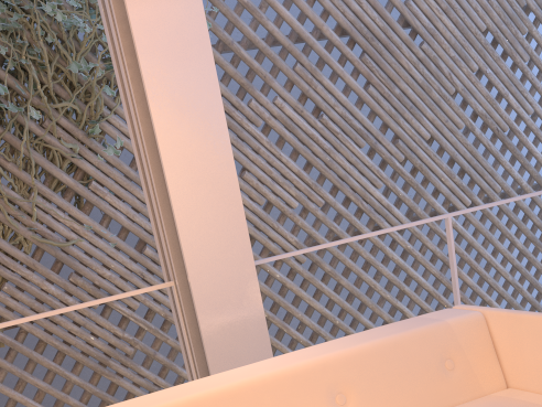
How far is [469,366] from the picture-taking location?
1.73m

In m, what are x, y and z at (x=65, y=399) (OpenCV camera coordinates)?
(-0.76, 0.70, 3.36)

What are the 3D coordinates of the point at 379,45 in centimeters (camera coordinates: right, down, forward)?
(45, -60, 418)

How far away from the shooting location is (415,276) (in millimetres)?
4250

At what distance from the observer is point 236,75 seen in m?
3.83

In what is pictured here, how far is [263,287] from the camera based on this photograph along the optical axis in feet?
12.6

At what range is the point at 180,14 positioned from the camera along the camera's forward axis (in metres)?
1.94

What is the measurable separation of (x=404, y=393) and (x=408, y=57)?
9.11 ft

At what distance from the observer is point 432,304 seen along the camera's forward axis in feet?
18.9

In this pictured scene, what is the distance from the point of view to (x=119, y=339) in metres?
3.56

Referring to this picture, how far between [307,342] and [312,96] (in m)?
0.96

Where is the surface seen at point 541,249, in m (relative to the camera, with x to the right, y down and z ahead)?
(1.35, 0.22, 4.68)

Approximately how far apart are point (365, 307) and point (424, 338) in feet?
8.06

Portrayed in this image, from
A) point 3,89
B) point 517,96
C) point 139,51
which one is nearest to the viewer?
point 139,51

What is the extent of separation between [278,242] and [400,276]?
6.40 ft

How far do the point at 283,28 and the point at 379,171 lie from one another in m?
1.48

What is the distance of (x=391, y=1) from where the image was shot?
4.25m

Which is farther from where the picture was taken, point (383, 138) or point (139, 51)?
point (383, 138)

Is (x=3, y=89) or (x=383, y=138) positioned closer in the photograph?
(x=3, y=89)

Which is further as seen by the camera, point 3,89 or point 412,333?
point 3,89

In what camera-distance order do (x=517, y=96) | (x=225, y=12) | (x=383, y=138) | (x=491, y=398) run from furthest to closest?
(x=517, y=96)
(x=383, y=138)
(x=225, y=12)
(x=491, y=398)

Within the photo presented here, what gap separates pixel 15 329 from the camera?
4696 mm

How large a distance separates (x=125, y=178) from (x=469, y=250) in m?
1.77
